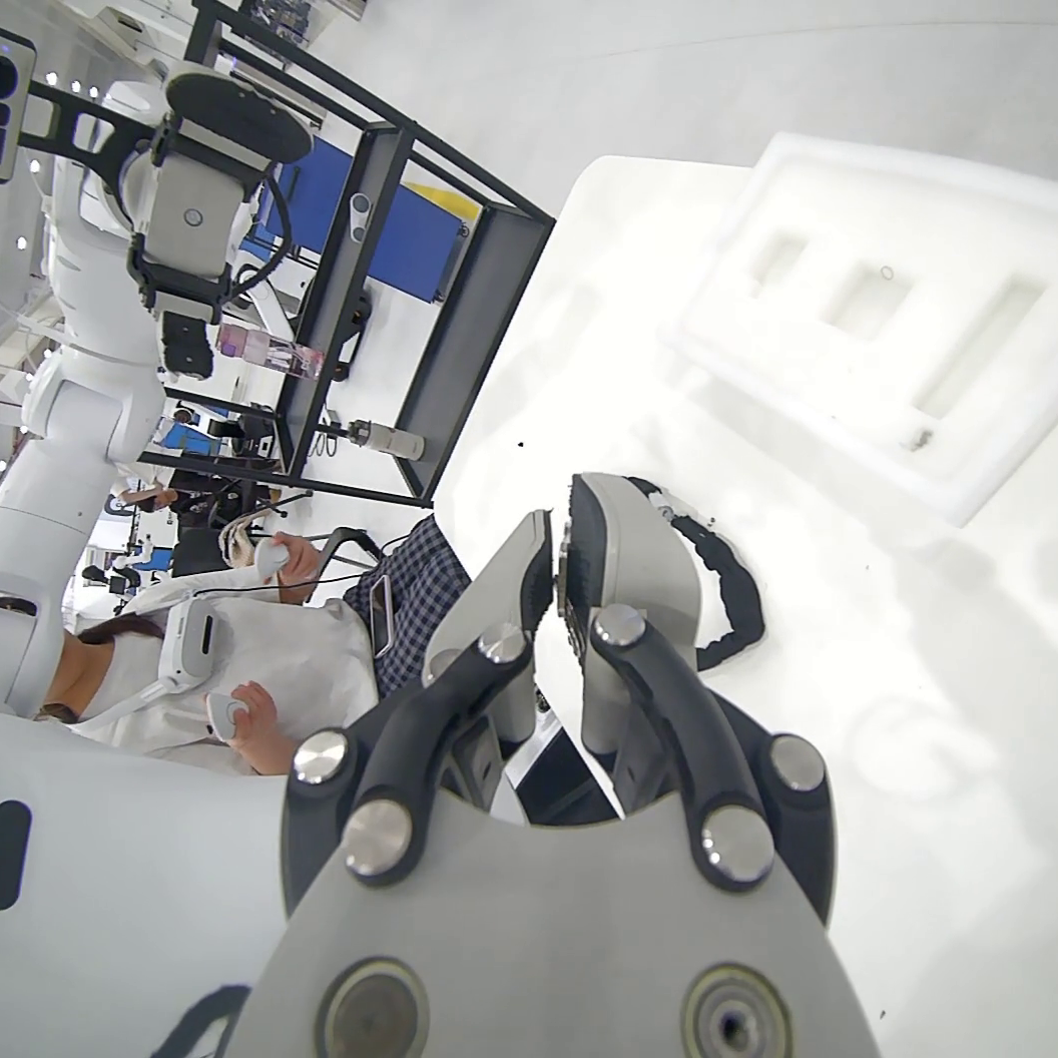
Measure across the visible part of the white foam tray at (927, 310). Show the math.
Physical size ≈ 20.7 cm
Edges: (825, 441), (997, 168)
Apparent size = √((997 − 825)² + (441 − 168)²) = 323 px
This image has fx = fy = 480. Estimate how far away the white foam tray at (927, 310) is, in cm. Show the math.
Depth = focal length × physical size / apparent size = 480 × 20.7 / 323 = 30.8 cm
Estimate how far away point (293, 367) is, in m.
1.02
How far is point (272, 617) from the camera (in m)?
0.94
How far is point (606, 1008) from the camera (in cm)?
4.5
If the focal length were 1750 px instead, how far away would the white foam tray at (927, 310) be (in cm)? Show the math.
Depth = focal length × physical size / apparent size = 1750 × 20.7 / 323 = 112.2 cm
